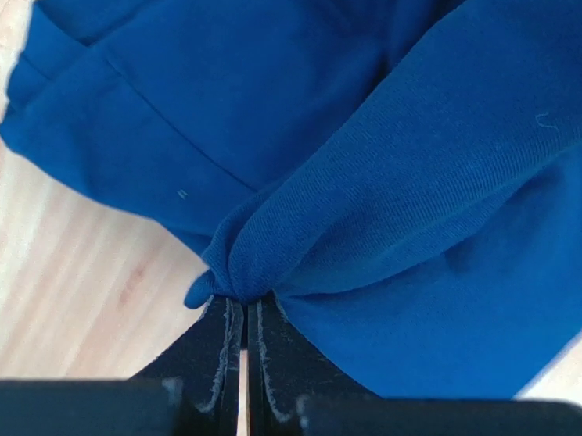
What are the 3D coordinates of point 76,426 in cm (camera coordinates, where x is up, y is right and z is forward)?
(-1.3, -1.3, 3.0)

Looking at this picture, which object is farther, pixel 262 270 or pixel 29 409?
pixel 262 270

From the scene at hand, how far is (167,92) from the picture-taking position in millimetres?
227

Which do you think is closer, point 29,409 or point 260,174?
point 29,409

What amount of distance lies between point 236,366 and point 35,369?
22.2cm

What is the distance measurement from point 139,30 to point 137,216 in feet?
0.28

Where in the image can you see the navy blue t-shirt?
(400, 141)

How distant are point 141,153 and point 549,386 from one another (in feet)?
0.75

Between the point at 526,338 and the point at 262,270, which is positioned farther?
the point at 526,338

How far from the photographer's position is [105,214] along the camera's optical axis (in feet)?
0.80

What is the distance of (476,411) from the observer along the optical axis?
3.3 centimetres

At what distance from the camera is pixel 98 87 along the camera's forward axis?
227 millimetres

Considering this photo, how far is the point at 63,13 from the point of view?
225mm

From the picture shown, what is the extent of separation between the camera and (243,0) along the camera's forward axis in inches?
8.58

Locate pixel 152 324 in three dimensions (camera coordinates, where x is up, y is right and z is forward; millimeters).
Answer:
(-55, -71, 254)

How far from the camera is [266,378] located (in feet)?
0.25

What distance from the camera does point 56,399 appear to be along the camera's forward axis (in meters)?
0.03

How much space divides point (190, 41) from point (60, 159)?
0.269 feet
